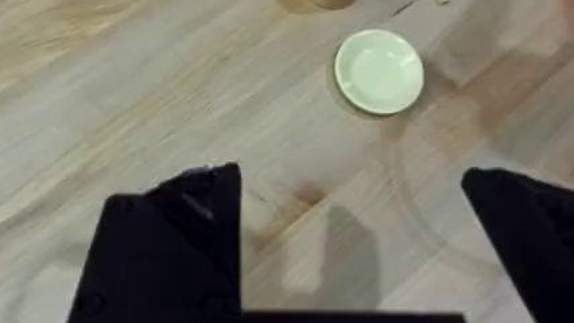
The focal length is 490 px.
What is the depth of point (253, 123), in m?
0.41
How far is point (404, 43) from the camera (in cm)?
43.7
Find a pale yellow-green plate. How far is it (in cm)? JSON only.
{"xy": [376, 65], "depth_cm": 43.6}
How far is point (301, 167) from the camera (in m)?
0.41
